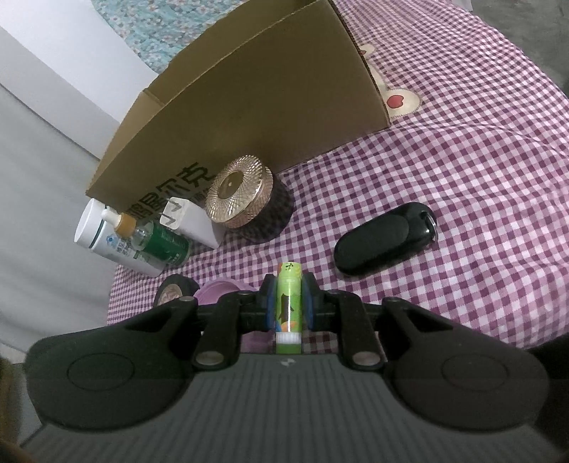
**Which is the more faraway one, point (100, 199) or point (121, 393)?**
Of the two, point (100, 199) and point (121, 393), the farther is point (100, 199).

**Which one is closer to the lens, point (431, 117) or point (481, 291), in this image?**
Between point (431, 117) and point (481, 291), the one more in the foreground is point (481, 291).

**Estimate how far from the lens point (266, 259) is.**
Point (266, 259) has a depth from the camera of 20.2 cm.

**i need the depth for point (310, 390)**
The range from the camera to point (310, 390) is 4.7 cm.

**Camera distance of point (507, 267)?**
The camera sees point (507, 267) at a depth of 10.1 cm.

